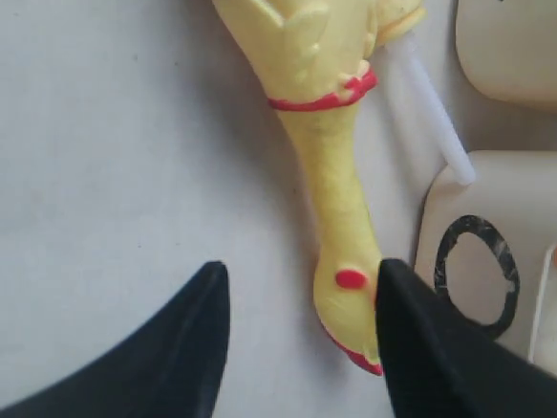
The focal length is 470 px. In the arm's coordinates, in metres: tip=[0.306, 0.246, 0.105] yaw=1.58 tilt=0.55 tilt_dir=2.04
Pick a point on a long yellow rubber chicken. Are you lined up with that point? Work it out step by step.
Long yellow rubber chicken: at (307, 20)
Where the gripper would land: (174, 204)
Error right in the image ~ 0.034 m
Error up in the image ~ 0.080 m
Image right, in the arm's axes = (cos(yaw), sin(yaw)) = (cos(1.58), sin(1.58)) = (-0.009, 1.000)
Image up, in the arm's axes = (-sin(yaw), cos(yaw)) = (-1.000, -0.009)
Move = error right * image right + error up * image up = 0.034 * (-0.009, 1.000) + 0.080 * (-1.000, -0.009) = (-0.080, 0.033) m
Goal = tip + move = (0.306, 0.246) + (-0.080, 0.033) = (0.226, 0.279) m
Length of the move = sqrt((-0.080)**2 + 0.033**2) = 0.087 m
Lined up (within 0.02 m)? 0.087 >= 0.02, so no
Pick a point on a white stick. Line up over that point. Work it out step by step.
White stick: at (402, 50)
Where the gripper would land: (174, 204)
Error right in the image ~ 0.123 m
Error up in the image ~ 0.081 m
Image right, in the arm's axes = (cos(yaw), sin(yaw)) = (cos(1.58), sin(1.58)) = (-0.009, 1.000)
Image up, in the arm's axes = (-sin(yaw), cos(yaw)) = (-1.000, -0.009)
Move = error right * image right + error up * image up = 0.123 * (-0.009, 1.000) + 0.081 * (-1.000, -0.009) = (-0.082, 0.122) m
Goal = tip + move = (0.306, 0.246) + (-0.082, 0.122) = (0.224, 0.368) m
Length of the move = sqrt((-0.082)**2 + 0.122**2) = 0.147 m
Already lined up (within 0.02 m)? 0.147 >= 0.02, so no
